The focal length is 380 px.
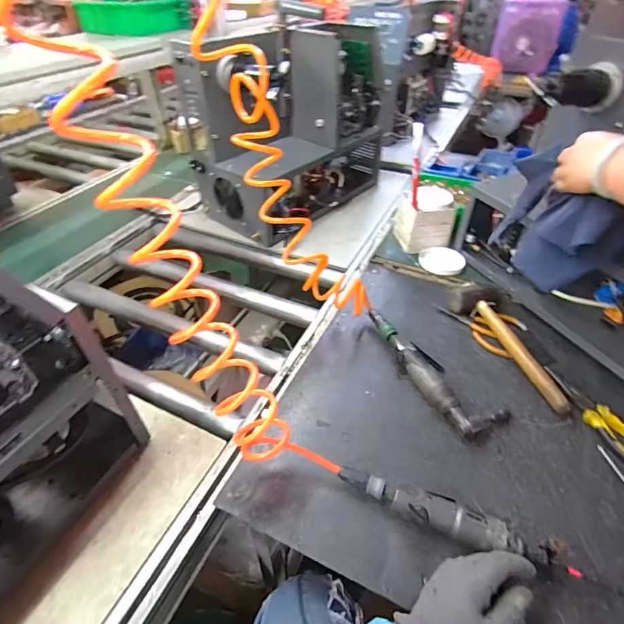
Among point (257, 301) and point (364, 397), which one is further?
point (257, 301)

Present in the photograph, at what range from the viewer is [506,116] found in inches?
86.04

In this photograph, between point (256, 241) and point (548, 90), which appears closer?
point (548, 90)

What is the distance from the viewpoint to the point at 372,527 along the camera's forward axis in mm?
496

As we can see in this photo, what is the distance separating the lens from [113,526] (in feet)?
1.68

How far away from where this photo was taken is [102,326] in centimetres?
161.7

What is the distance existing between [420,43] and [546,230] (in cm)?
133.6

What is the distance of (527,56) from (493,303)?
2290mm

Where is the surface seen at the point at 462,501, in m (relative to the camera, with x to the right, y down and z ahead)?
(0.206, 0.259, 0.520)

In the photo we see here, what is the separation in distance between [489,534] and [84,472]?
538 millimetres

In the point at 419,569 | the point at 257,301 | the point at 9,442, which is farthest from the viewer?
the point at 257,301

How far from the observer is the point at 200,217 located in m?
1.09

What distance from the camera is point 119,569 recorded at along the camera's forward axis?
1.556 ft

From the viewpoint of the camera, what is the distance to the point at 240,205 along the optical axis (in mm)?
967

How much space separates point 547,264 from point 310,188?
0.76m

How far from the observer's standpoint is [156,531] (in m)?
0.51

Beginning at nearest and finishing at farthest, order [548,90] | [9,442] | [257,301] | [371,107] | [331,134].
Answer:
1. [9,442]
2. [548,90]
3. [257,301]
4. [331,134]
5. [371,107]

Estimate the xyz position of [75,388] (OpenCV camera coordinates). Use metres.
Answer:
(-0.287, 0.093, 0.463)

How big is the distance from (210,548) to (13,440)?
300 millimetres

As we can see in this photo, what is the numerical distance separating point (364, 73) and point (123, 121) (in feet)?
4.62

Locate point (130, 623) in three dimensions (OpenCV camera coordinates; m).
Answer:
(-0.208, 0.358, 0.438)

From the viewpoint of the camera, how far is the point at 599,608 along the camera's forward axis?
0.43 meters

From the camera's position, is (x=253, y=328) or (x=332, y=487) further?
(x=253, y=328)
